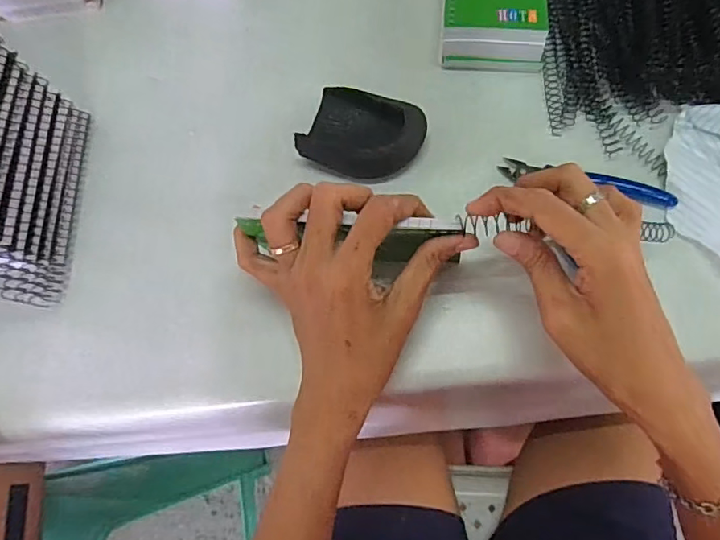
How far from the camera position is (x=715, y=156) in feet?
1.148

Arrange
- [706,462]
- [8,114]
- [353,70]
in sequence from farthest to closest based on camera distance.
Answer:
[353,70] > [8,114] > [706,462]

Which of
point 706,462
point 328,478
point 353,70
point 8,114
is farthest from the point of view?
point 353,70

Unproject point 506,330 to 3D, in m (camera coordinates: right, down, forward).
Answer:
(0.100, 0.040, 0.348)

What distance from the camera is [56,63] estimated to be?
46.1cm

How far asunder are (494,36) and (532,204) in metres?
0.194

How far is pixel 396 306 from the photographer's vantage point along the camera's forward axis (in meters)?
0.305

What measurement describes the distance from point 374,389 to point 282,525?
0.087m

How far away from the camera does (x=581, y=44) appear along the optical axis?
1.291 feet

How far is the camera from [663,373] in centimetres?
25.2

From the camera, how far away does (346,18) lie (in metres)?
0.450

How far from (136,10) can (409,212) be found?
351 millimetres

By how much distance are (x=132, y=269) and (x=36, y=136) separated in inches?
4.30

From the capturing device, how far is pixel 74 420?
37.5 cm

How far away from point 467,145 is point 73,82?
32.7 cm

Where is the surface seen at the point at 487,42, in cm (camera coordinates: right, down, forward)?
(10.1, -17.9, 39.1)

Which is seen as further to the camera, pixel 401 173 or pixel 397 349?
pixel 401 173

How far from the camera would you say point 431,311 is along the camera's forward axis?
0.358 m

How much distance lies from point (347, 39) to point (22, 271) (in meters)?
0.293

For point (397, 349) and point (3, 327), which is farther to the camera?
point (3, 327)

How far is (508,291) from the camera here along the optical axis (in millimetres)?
353

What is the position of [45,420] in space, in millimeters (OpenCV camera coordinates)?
(-197, 94, 376)

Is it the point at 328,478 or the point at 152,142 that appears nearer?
the point at 328,478
